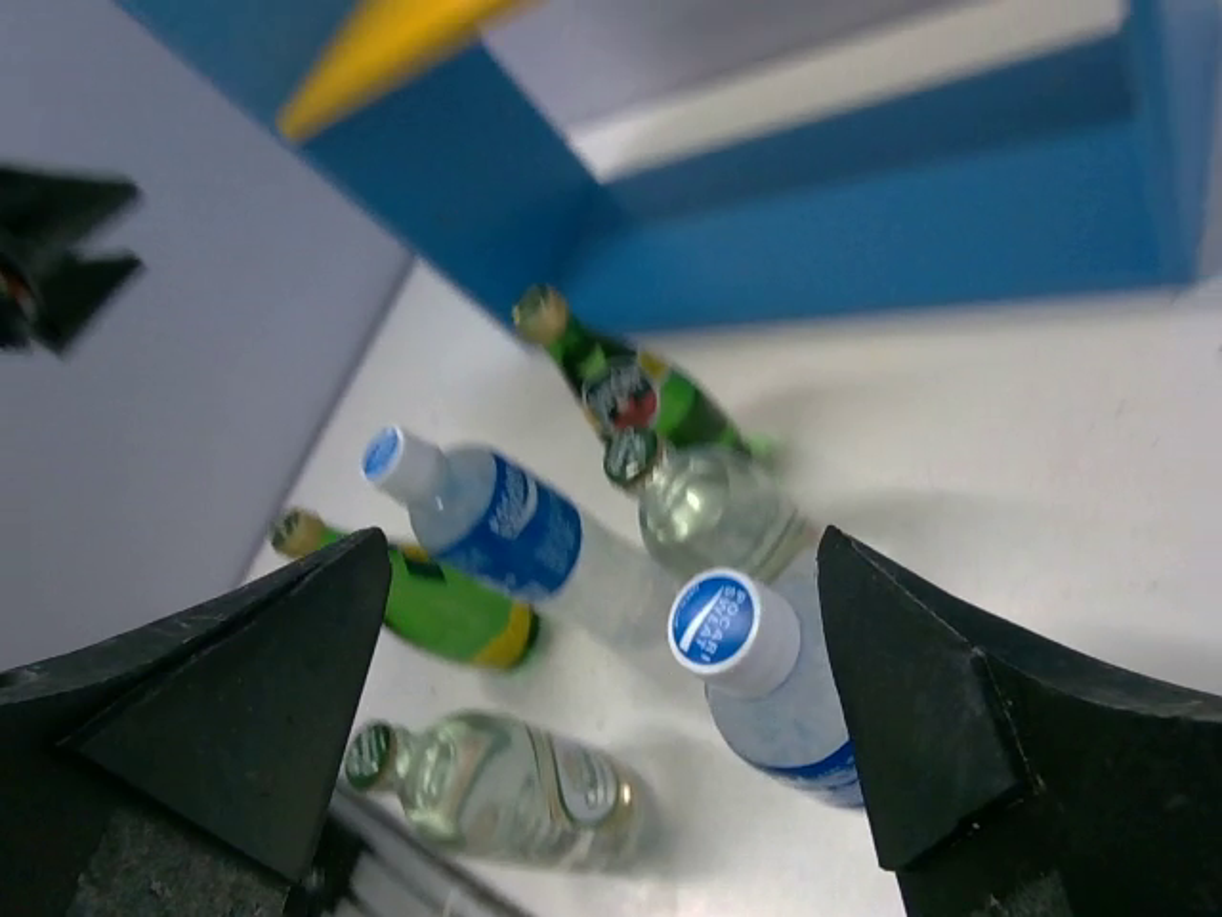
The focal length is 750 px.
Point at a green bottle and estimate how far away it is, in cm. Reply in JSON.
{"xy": [625, 386], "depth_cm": 39.9}
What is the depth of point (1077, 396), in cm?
37.7
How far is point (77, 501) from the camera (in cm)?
71.7
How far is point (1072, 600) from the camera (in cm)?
33.5
